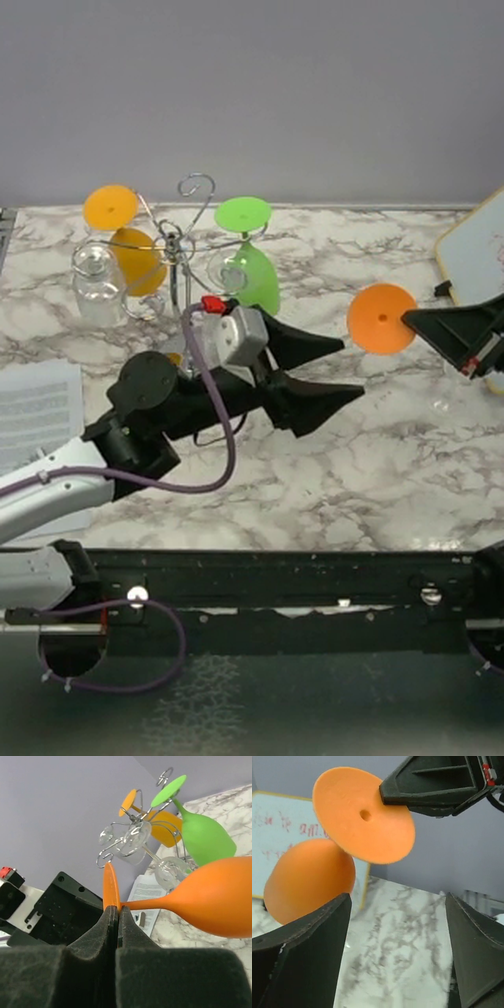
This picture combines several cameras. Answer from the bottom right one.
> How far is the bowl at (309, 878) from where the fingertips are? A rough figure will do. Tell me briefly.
The gap is 0.09 metres.
